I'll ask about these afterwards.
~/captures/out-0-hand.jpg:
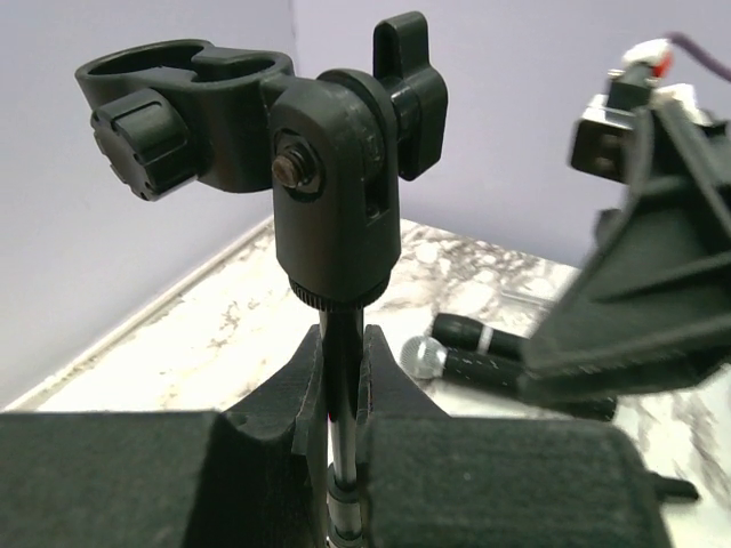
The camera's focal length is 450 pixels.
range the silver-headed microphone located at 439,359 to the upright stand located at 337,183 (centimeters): 46
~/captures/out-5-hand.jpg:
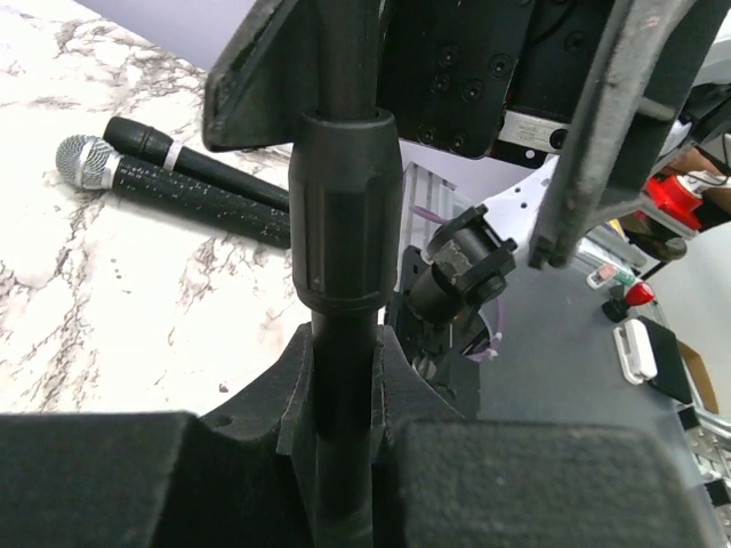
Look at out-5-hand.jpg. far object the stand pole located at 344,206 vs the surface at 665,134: surface at 665,134
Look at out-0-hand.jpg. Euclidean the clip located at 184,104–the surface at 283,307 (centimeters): 58
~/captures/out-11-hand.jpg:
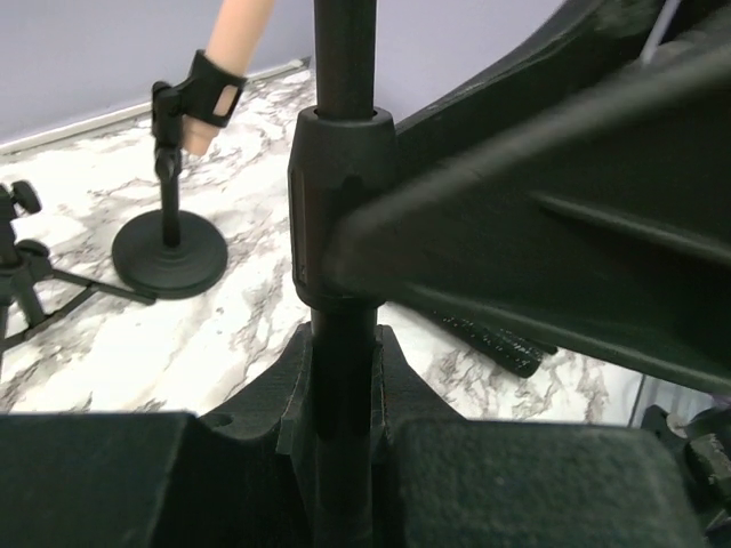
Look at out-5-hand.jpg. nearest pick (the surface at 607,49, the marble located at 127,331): surface at 607,49
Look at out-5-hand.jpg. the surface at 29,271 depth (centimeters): 36
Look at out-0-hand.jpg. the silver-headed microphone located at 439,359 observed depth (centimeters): 51
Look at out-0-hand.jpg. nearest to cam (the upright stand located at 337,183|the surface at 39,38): upright stand located at 337,183
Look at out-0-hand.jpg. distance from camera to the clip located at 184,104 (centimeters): 7
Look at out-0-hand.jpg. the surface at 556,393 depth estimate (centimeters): 20
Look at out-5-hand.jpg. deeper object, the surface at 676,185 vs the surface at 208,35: surface at 676,185
